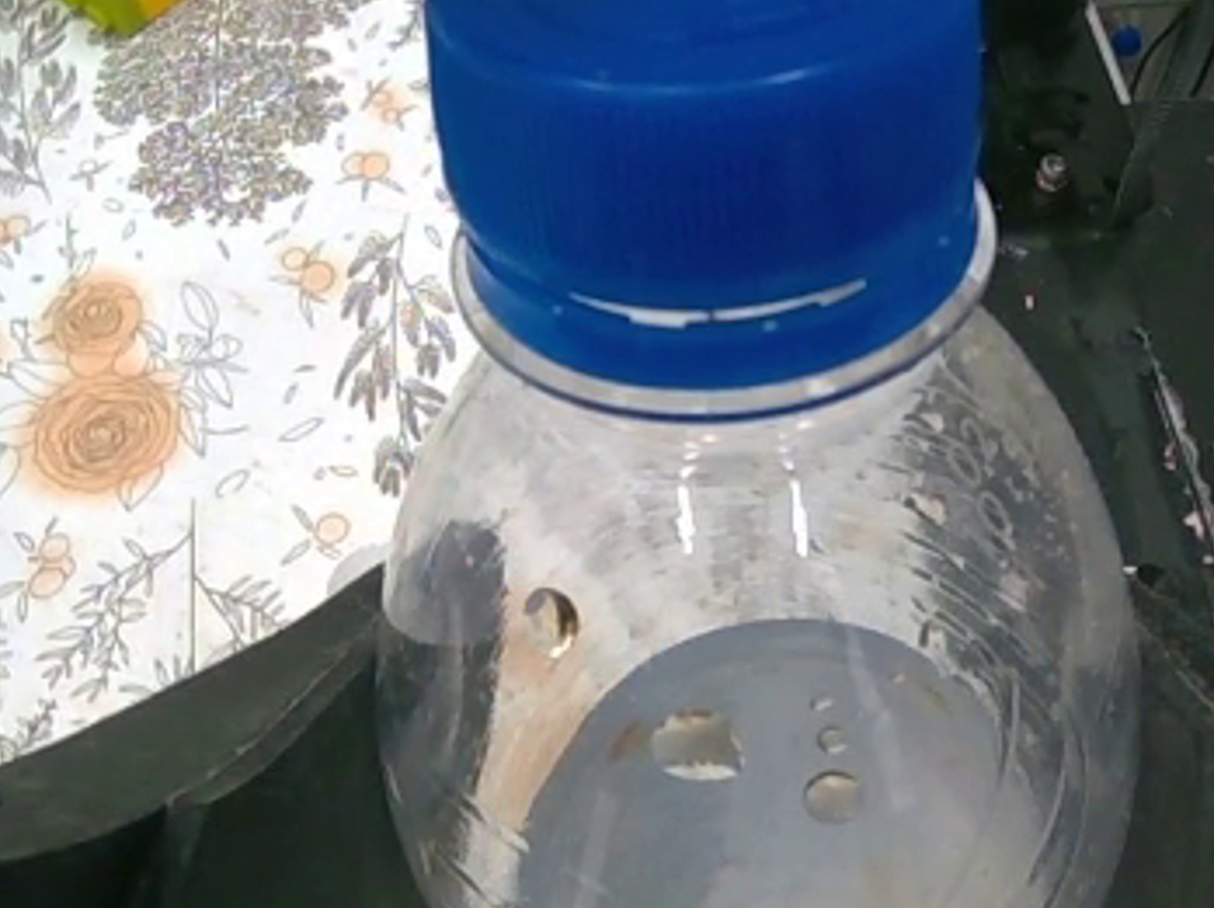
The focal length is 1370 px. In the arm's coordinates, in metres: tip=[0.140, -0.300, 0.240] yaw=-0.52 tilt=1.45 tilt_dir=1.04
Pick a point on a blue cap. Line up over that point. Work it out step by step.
Blue cap: pixel (704, 57)
Spot straight below the gripper: (767, 563)
Error right in the image ≈ -0.006 m
Error up in the image ≈ -0.018 m, after correcting for the viewing angle (in raw pixels, the point is above the landing spot)
Image right, in the arm's axes = (cos(yaw), sin(yaw)) = (cos(-0.52), sin(-0.52)) = (0.868, -0.497)
Image up, in the arm's axes = (-sin(yaw), cos(yaw)) = (0.497, 0.868)
Move = error right × image right + error up × image up = -0.006 × (0.868, -0.497) + (-0.018) × (0.497, 0.868) = (-0.014, -0.013) m
Goal = tip + move = (0.140, -0.300) + (-0.014, -0.013) = (0.126, -0.313) m
Distance to move = √((-0.014)² + (-0.013)²) = 0.019 m
Lined up to begin with (within 0.02 m)? 0.019 < 0.02, so yes
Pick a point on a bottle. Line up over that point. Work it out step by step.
Bottle: pixel (763, 697)
Spot straight below the gripper: (767, 563)
Error right in the image ≈ -0.002 m
Error up in the image ≈ -0.035 m
Image right, in the arm's axes = (cos(yaw), sin(yaw)) = (cos(-0.52), sin(-0.52)) = (0.868, -0.497)
Image up, in the arm's axes = (-sin(yaw), cos(yaw)) = (0.497, 0.868)
Move = error right × image right + error up × image up = -0.002 × (0.868, -0.497) + (-0.035) × (0.497, 0.868) = (-0.019, -0.029) m
Goal = tip + move = (0.140, -0.300) + (-0.019, -0.029) = (0.121, -0.329) m
Distance to move = √((-0.019)² + (-0.029)²) = 0.035 m
Lined up to begin with (within 0.02 m)? 0.035 ≥ 0.02, so no
